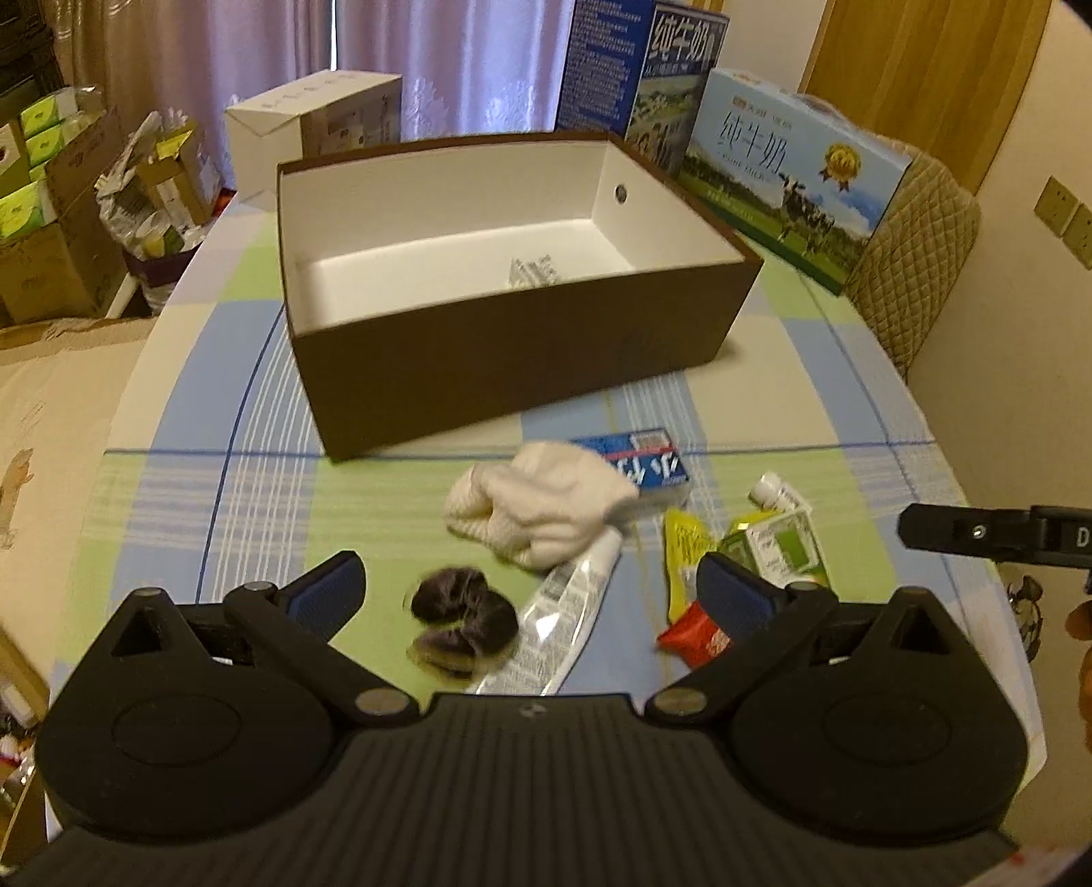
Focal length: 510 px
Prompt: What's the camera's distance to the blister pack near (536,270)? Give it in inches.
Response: 17.5 in

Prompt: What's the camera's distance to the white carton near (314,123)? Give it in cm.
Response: 42.5 cm

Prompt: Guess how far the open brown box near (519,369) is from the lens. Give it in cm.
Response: 33.6 cm

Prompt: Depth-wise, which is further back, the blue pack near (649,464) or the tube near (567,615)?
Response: the blue pack

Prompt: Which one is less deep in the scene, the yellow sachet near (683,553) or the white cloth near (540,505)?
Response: the white cloth

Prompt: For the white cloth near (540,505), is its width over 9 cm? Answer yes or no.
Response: no

